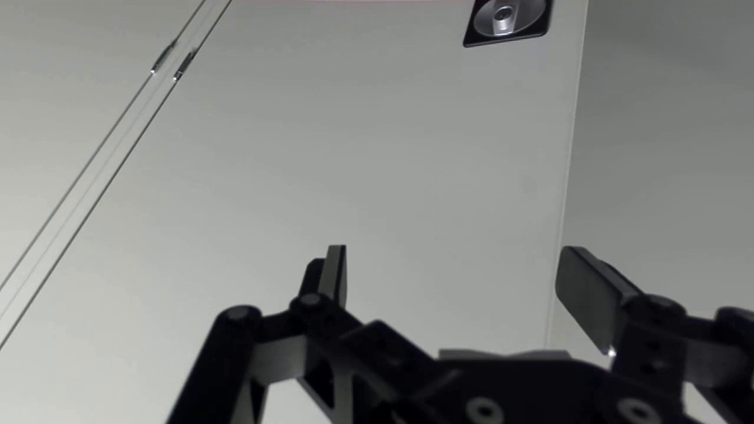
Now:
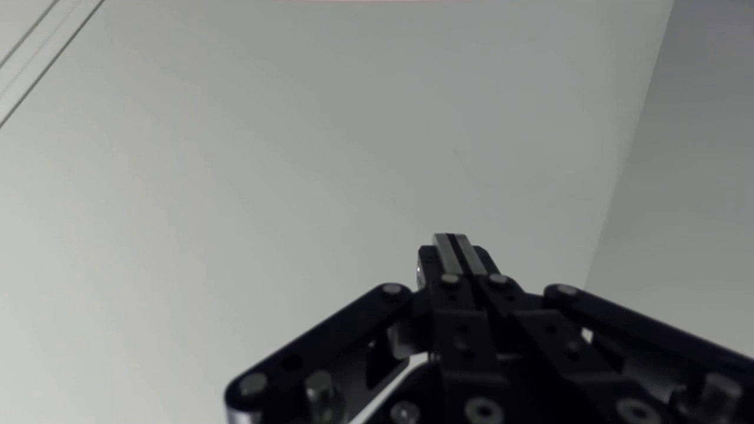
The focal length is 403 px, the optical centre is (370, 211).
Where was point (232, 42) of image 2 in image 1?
[244, 162]
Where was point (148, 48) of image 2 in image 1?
[176, 178]
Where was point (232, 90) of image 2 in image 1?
[249, 201]
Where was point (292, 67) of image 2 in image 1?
[296, 174]
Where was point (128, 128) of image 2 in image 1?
[165, 246]
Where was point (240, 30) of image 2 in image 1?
[250, 151]
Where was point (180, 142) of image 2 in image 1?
[209, 251]
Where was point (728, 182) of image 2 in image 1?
[691, 215]
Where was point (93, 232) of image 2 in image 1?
[142, 341]
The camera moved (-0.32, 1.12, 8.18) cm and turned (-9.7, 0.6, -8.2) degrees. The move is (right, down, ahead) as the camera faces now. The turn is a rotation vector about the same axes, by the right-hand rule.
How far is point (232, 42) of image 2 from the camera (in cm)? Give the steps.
Match in image 1: (244, 162)
Lens distortion: small
Without the rotation = (244, 162) rotated by (9.7, -0.6, 8.2) degrees = (248, 72)
Shift in y = 72 - 42 = 30 px
Pixels from centre = 72 - 211 = -139 px
Depth = (focal length * move down - pixels from centre * move ahead) / shift = (403 * 1.12 - (-139) * 8.18) / 30 = (451.36 - (-1137.02)) / 30 = 1588.38 / 30 = 52.9 cm
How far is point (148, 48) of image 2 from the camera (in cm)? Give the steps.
Match in image 1: (176, 178)
Lens distortion: small
Without the rotation = (176, 178) rotated by (9.7, -0.6, 8.2) degrees = (176, 78)
Shift in y = 78 - 48 = 30 px
Pixels from centre = 78 - 211 = -133 px
Depth = (focal length * move down - pixels from centre * move ahead) / shift = (403 * 1.12 - (-133) * 8.18) / 30 = (451.36 - (-1087.94)) / 30 = 1539.3 / 30 = 51.3 cm
